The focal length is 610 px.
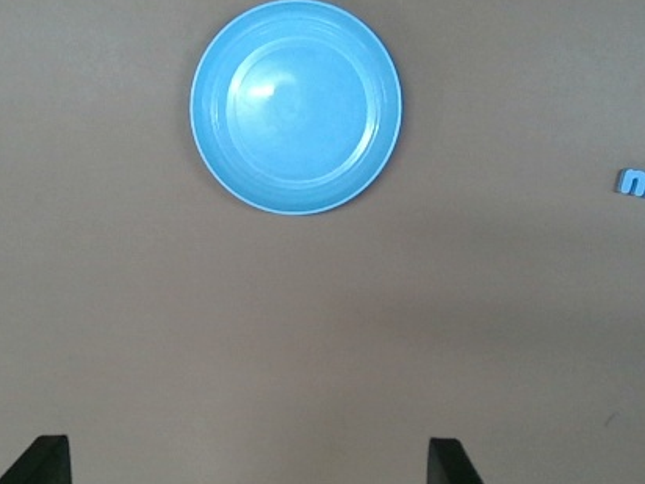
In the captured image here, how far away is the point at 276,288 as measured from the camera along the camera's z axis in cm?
62.4

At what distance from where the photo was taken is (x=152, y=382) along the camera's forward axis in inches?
25.22

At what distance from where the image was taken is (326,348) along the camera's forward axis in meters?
0.637

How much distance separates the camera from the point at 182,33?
0.577m

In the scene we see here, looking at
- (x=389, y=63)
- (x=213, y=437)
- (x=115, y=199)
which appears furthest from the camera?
(x=213, y=437)

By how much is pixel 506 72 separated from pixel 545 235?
0.165 m

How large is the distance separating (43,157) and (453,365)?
0.472 metres

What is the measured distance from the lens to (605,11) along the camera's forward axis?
58.2cm

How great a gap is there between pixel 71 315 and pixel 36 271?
2.28 inches

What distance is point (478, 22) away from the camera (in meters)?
0.582

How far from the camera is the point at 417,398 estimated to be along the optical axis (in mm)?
648

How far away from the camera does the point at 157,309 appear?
2.054 ft

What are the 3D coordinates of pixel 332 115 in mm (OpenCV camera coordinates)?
(9, -123, 590)

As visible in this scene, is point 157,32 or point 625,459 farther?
point 625,459

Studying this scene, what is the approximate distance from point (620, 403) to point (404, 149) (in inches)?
13.91

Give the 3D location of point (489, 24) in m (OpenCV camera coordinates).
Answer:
(0.157, -0.206, 0.582)

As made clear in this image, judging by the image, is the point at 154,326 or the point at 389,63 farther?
the point at 154,326

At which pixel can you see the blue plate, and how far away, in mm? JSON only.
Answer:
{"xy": [296, 107], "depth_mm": 588}
